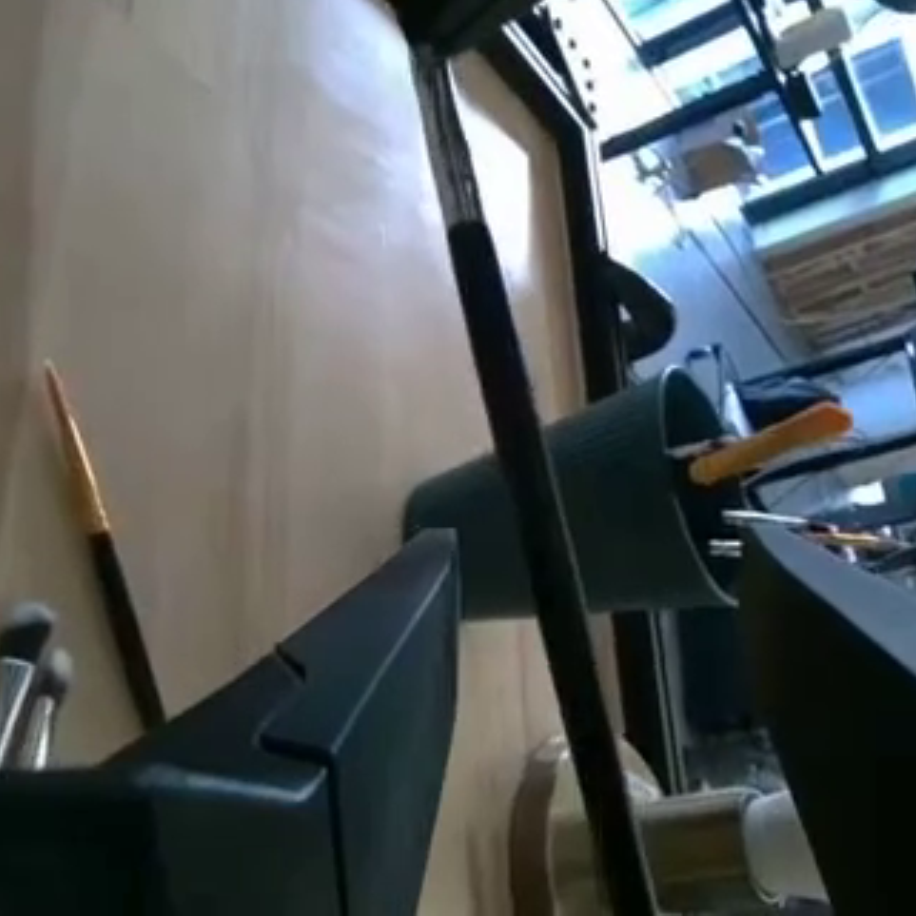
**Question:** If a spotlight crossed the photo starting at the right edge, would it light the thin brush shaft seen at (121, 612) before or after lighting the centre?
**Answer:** After.

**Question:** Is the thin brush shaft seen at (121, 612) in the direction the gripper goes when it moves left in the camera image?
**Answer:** Yes.

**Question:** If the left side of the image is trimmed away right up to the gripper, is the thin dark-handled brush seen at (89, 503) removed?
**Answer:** Yes.

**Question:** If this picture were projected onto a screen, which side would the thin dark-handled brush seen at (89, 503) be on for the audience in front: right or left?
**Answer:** Left.

